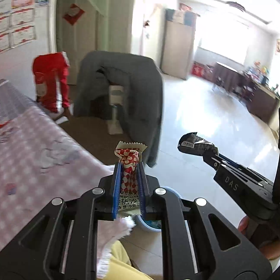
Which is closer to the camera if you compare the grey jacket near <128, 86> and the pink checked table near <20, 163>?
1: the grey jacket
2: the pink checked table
2

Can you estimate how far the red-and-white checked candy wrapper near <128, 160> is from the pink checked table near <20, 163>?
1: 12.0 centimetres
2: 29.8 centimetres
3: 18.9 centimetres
3

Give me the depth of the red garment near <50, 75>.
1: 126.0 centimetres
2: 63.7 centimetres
2

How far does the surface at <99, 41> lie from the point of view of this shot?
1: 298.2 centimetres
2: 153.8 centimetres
2

